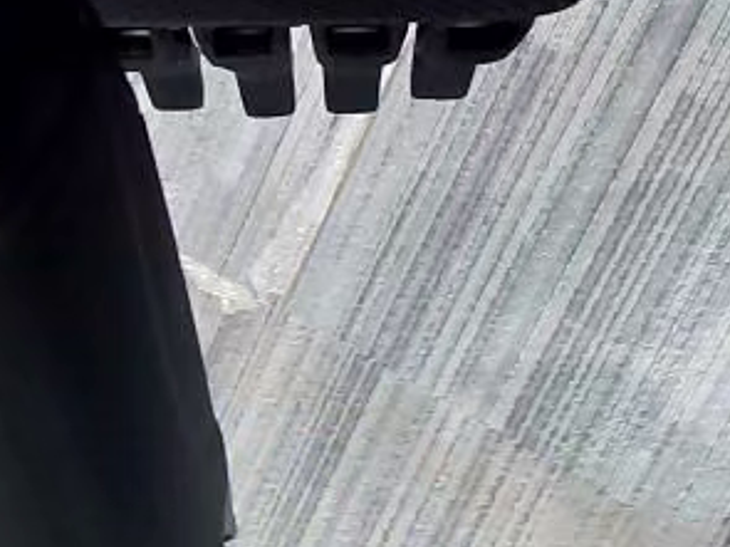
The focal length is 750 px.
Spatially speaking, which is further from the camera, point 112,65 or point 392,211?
point 392,211

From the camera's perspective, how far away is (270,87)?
140mm

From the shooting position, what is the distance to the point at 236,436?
634 millimetres

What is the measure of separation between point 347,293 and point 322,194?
0.085 metres

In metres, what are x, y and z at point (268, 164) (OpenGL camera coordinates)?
(-0.083, 0.094, -0.630)

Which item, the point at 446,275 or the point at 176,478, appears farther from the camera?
the point at 446,275

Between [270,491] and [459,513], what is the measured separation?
0.153m

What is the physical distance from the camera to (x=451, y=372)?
23.17 inches

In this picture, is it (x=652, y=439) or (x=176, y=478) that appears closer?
(x=176, y=478)

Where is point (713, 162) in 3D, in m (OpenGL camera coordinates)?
(0.241, 0.079, -0.546)

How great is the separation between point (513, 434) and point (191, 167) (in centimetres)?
34.6

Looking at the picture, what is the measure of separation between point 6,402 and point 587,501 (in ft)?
1.872

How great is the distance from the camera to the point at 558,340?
57.0 centimetres

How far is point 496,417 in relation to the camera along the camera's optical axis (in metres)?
0.580

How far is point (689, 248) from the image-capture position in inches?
21.61

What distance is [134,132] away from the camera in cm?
5.5

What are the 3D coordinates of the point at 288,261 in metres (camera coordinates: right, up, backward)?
(-0.064, 0.010, -0.624)

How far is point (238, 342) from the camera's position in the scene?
0.635 meters

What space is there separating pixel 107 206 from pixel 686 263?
1.819ft

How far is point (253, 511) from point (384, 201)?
0.280 m

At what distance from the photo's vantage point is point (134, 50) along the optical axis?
0.230 ft
